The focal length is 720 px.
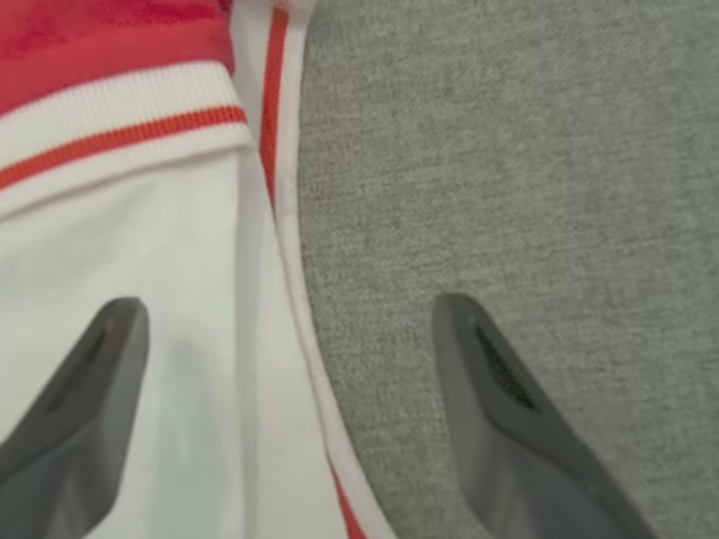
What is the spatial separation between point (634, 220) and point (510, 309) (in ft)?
0.092

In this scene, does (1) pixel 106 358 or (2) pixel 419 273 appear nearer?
(1) pixel 106 358

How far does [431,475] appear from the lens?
127 mm

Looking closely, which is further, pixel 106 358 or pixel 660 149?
pixel 660 149

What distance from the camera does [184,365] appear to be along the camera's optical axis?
0.124 metres

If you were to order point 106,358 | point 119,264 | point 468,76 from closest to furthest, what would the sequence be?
1. point 106,358
2. point 119,264
3. point 468,76

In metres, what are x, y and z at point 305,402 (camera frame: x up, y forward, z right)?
(-0.024, 0.128, -0.010)

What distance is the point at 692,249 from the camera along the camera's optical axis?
0.447 feet

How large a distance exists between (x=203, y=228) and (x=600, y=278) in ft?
0.237

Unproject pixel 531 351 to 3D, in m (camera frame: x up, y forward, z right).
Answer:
(-0.015, 0.132, 0.030)

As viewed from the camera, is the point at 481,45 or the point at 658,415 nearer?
the point at 658,415

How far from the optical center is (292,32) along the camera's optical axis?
0.154m

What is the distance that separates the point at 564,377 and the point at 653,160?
0.045m

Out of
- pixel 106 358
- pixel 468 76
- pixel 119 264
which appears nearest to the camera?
pixel 106 358

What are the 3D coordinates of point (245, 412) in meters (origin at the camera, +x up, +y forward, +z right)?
(-0.025, 0.125, -0.020)

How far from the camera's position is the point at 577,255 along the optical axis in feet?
0.448

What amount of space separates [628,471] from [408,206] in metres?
0.060

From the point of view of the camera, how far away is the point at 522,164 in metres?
0.143

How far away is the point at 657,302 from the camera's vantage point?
133mm

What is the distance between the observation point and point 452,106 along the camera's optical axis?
0.148 metres

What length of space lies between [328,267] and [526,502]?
0.228 feet

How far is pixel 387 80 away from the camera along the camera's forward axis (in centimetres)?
15.0
